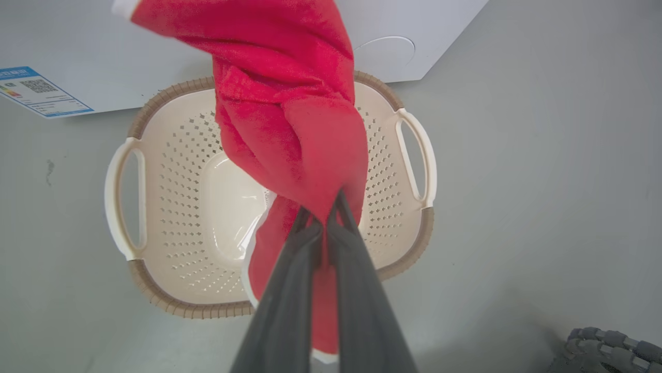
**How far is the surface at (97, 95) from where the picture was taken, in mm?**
330 mm

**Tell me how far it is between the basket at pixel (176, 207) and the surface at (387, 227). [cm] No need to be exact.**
27 cm

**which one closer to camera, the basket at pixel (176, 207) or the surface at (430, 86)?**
the basket at pixel (176, 207)

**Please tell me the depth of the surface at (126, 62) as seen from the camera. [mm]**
286 mm

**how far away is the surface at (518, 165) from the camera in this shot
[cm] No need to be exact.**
48 cm

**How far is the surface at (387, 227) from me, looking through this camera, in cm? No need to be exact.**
35 cm

